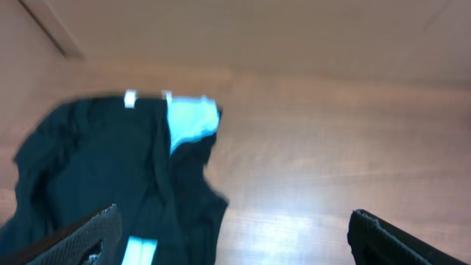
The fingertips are 15.0 inches off the work surface.
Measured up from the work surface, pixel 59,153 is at 1.1 inches.
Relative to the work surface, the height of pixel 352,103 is 0.0 inches.
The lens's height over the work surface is 18.9 inches.
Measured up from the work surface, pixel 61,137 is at 1.2 inches.
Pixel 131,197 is 1.4 inches above the work surface.
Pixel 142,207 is 1.4 inches above the work surface.
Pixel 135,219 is 1.3 inches above the work surface.
